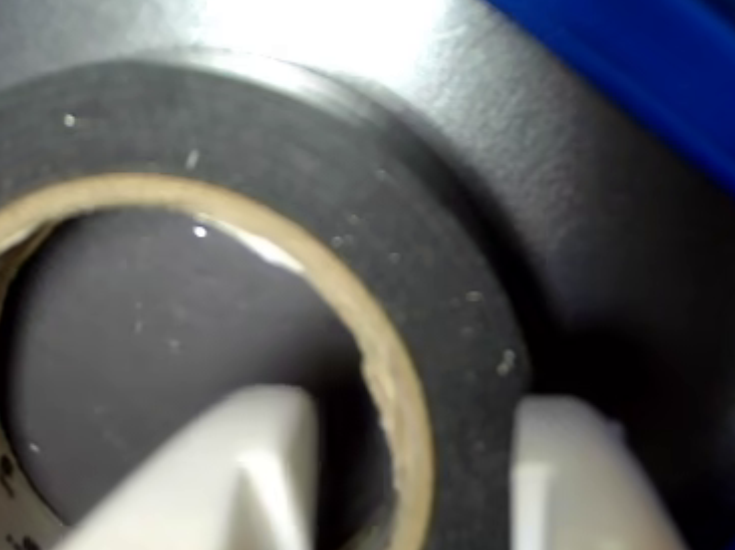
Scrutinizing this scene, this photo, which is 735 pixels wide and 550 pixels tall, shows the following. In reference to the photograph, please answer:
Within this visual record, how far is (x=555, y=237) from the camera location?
4.40 inches

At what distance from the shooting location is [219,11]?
0.387 feet

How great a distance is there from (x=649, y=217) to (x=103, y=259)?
0.426ft

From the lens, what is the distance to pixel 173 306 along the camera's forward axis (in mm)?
127

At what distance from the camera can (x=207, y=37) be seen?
0.119m

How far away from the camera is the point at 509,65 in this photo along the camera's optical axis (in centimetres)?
10.9

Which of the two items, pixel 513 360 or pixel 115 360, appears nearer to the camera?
pixel 513 360

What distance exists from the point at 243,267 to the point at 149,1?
62mm

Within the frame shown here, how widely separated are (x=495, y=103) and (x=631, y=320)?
6.0cm

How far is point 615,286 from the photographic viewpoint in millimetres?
111

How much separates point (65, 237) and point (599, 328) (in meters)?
0.130

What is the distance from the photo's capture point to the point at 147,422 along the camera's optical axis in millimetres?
131

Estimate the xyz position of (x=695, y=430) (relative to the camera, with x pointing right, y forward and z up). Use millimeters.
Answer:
(81, 111, -39)

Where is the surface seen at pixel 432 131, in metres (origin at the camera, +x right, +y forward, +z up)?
(0.015, 0.113, 0.032)

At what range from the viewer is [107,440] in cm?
13.4

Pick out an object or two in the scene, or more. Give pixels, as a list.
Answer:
- roll (205, 119)
